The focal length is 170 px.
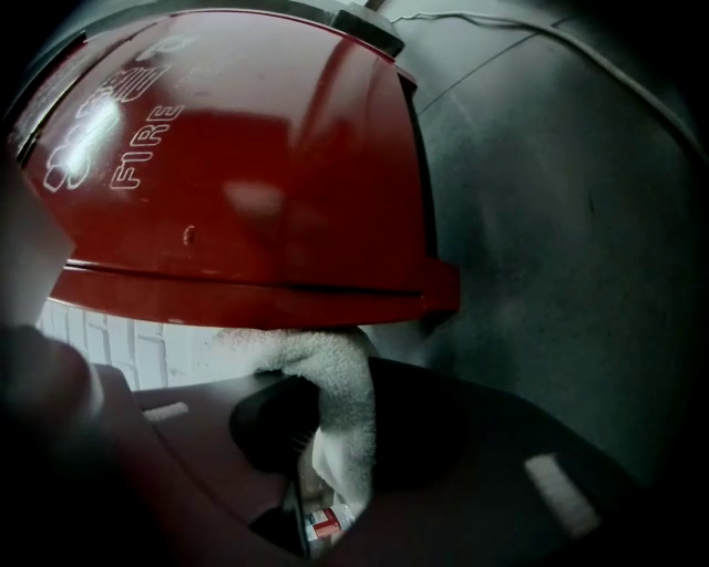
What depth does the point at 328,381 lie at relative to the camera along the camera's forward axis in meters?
0.08

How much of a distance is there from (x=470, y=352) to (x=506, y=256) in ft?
0.25

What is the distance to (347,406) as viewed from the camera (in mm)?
73

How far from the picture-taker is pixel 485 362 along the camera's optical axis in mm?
95

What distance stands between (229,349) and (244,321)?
0.02 meters

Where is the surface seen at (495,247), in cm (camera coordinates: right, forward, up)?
(9.9, 9.6, 2.2)

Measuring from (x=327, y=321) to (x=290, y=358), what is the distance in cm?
2.8

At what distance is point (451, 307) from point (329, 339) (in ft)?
0.30

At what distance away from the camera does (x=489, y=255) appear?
0.10 m

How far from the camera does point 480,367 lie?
0.323ft

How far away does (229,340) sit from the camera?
0.250 ft

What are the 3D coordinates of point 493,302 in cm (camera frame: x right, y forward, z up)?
(9.7, 9.6, -1.7)

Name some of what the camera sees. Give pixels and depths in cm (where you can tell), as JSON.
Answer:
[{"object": "red fire extinguisher box", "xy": [243, 165]}, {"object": "white cloth", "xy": [342, 399], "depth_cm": 7.5}]

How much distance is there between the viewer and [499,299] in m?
0.09

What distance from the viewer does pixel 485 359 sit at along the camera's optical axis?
96 mm
